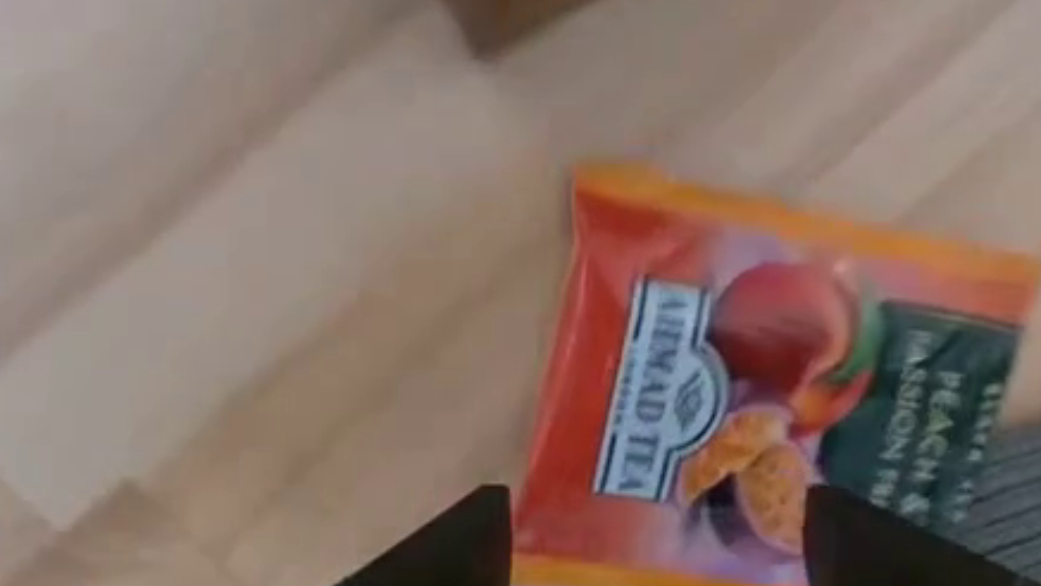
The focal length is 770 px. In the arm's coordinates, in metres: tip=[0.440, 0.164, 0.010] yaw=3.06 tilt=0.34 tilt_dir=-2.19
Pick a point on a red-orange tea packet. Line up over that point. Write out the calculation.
Red-orange tea packet: pixel (777, 420)
Spot straight below the gripper: (646, 509)
Error right in the image ≈ 0.021 m
Error up in the image ≈ 0.014 m
Image right, in the arm's axes = (cos(yaw), sin(yaw)) = (cos(3.06), sin(3.06)) = (-0.997, 0.082)
Image up, in the arm's axes = (-sin(yaw), cos(yaw)) = (-0.082, -0.997)
Move = error right * image right + error up * image up = 0.021 * (-0.997, 0.082) + 0.014 * (-0.082, -0.997) = (-0.022, -0.012) m
New position = tip + move = (0.440, 0.164) + (-0.022, -0.012) = (0.418, 0.152) m
Length of the move = sqrt((-0.022)^2 + (-0.012)^2) = 0.025 m
Already lined up (within 0.02 m)? 0.025 >= 0.02, so no
